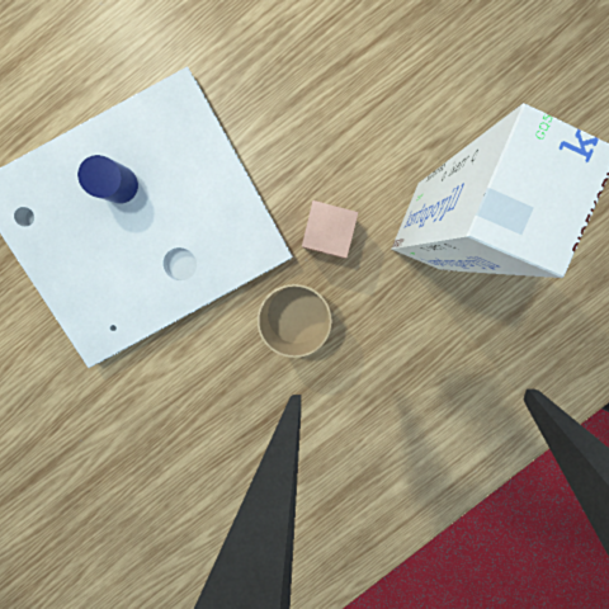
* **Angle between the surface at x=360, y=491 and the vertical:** 90 deg
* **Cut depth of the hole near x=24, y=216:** 1.2 centimetres
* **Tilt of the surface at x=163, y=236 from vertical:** 90 deg
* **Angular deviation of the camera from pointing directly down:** 7 deg
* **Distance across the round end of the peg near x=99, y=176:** 2.9 centimetres
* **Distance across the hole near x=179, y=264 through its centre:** 2.6 centimetres
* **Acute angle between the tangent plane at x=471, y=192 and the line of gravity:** 0 deg
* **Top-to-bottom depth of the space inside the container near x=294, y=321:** 3.3 centimetres
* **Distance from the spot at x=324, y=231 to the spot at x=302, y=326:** 8.2 centimetres
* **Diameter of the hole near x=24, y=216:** 1.5 centimetres
